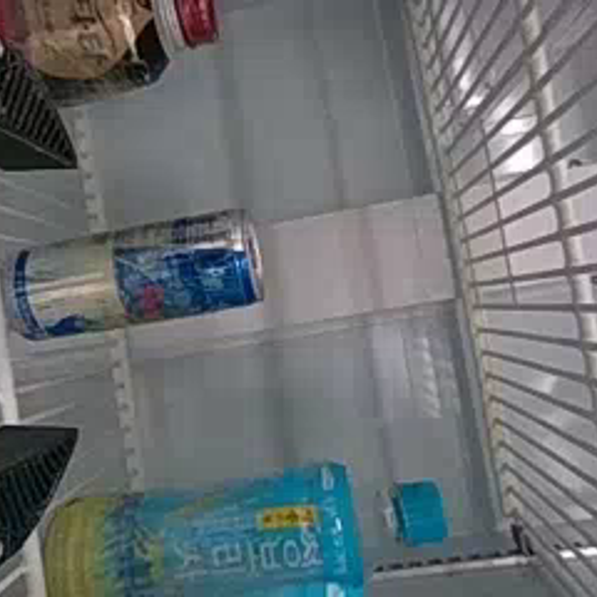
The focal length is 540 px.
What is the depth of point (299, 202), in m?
0.445
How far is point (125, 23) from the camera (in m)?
0.287
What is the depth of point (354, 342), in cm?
44.7
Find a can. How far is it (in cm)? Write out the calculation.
Pixel: (138, 277)
Edge pixels: (125, 226), (141, 322)
Span in the image = sqrt((141 - 125)^2 + (322 - 226)^2) = 97 px
Physical span ≈ 5.1 cm
Depth = focal length * physical span / span in the image = 540 * 5.1 / 97 = 28.4 cm
